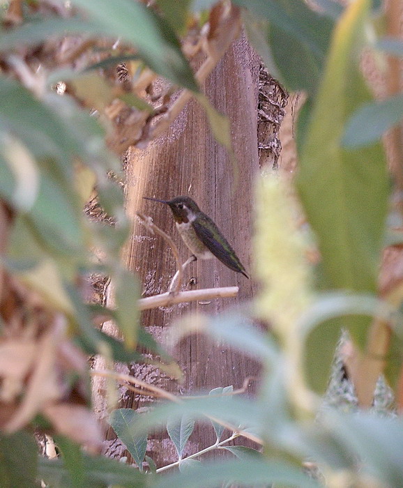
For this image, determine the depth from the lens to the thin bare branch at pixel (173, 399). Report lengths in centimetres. Roughly 63.5 cm.
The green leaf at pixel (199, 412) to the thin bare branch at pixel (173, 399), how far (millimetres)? Roughly 178 mm.
